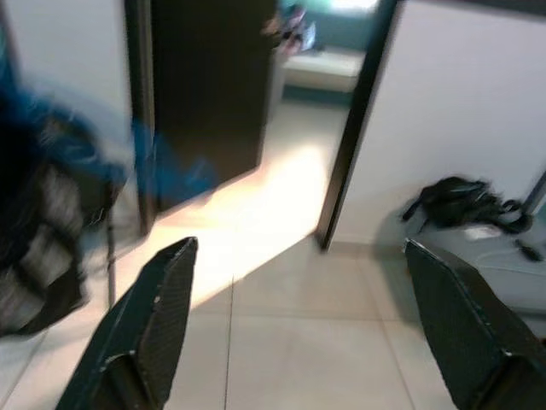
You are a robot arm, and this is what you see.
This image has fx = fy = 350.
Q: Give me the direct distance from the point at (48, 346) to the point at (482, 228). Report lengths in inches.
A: around 50.8 in
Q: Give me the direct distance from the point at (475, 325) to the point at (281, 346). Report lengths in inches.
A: around 39.6 in
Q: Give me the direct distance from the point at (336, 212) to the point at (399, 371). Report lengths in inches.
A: around 21.5 in
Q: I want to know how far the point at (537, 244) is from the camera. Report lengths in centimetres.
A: around 103.5 cm
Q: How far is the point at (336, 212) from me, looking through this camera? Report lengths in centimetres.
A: around 127.3 cm
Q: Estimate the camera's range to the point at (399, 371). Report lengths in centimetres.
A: around 96.9 cm
